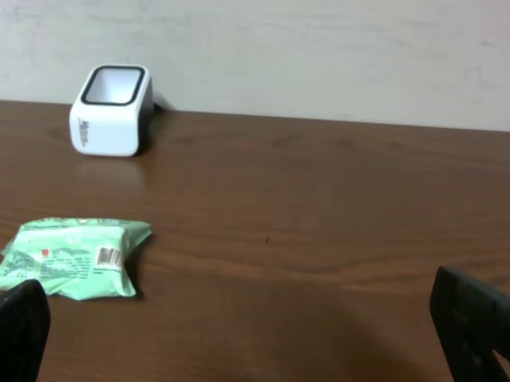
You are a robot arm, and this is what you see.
Is the mint packet to the gripper's left or to its right?
A. right B. left

B. left

How much further along its pointing direction must the tool tip go to reach the level of the mint packet?
A. 17 centimetres B. 34 centimetres C. 48 centimetres D. 24 centimetres

A. 17 centimetres

